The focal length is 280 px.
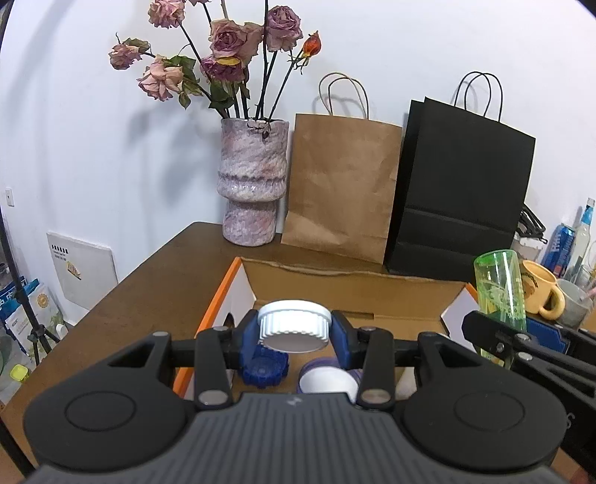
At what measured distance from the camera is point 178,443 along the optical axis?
4.1 centimetres

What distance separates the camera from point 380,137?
47.3 cm

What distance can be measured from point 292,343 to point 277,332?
1.2 cm

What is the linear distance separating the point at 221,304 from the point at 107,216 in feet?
2.27

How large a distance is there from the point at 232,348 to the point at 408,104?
0.57m

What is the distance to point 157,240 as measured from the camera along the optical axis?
2.355 feet

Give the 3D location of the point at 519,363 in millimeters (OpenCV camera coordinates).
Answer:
(89, 46, 77)

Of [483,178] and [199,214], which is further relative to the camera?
[199,214]

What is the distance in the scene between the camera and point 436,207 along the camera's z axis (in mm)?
455

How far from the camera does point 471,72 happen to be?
0.41 meters

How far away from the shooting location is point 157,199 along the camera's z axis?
66.5 cm

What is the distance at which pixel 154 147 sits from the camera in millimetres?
607

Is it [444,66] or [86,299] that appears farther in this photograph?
[86,299]

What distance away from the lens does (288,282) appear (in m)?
0.37

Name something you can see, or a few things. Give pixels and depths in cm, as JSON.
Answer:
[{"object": "pink marbled vase", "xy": [253, 181], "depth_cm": 47.9}, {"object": "brown paper bag", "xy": [342, 187], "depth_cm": 51.5}, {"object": "purple-rimmed white jar", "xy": [327, 377], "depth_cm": 26.9}, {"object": "white ribbed lid", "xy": [293, 329], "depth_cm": 12.9}, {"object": "blue ribbed cap", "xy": [265, 371], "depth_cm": 25.9}, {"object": "black paper bag", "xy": [462, 187], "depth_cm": 43.2}]

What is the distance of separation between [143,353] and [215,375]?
0.03m

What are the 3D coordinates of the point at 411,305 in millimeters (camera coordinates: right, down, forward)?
(168, 84, 375)

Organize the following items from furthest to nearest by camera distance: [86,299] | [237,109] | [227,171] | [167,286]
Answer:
[86,299] > [227,171] > [237,109] > [167,286]
